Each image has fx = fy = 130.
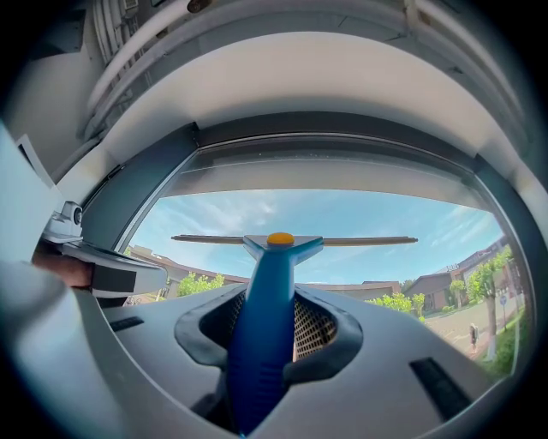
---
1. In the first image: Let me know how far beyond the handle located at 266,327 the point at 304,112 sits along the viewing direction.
339 mm
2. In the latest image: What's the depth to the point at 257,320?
56 mm
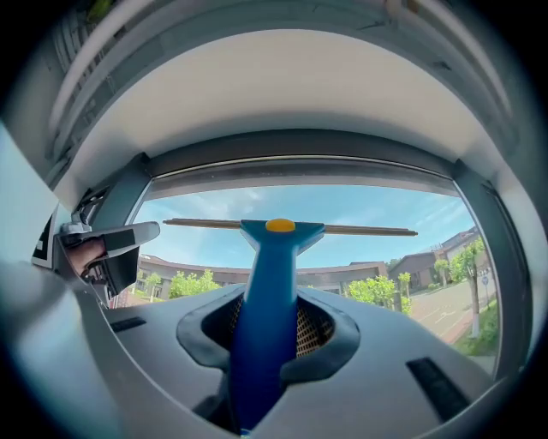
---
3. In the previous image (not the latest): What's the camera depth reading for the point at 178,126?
460 mm
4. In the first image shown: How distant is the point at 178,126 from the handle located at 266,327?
792 mm
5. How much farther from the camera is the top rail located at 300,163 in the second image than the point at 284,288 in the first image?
356 mm
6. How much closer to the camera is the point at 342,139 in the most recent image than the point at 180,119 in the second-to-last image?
67 mm
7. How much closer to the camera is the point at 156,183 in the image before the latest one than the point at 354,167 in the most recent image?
80 mm
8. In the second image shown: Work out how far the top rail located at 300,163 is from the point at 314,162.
49 mm
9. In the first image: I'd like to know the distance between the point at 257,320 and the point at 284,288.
23 mm
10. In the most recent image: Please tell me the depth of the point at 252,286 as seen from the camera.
64 mm
